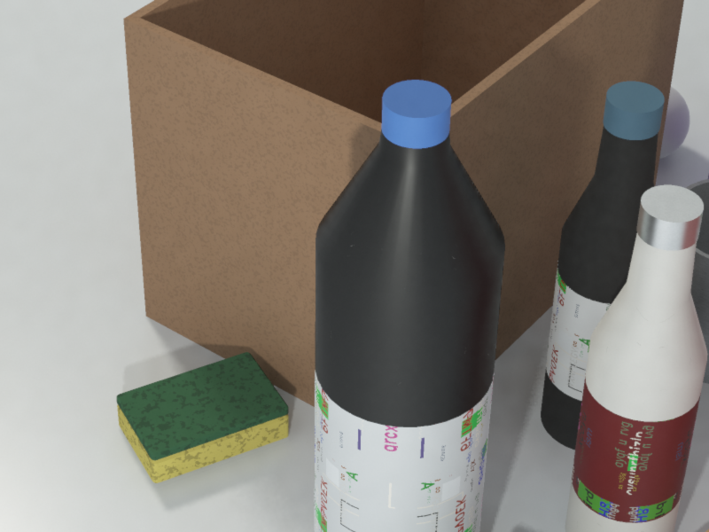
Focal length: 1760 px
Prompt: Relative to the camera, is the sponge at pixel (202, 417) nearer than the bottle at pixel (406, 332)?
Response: no

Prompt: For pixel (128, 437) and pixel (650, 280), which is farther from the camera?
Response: pixel (128, 437)

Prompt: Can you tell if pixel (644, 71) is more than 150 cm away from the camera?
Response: no

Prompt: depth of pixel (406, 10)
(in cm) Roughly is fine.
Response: 123

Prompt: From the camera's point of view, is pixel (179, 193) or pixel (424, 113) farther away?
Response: pixel (179, 193)

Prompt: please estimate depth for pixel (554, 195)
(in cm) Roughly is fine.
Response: 107

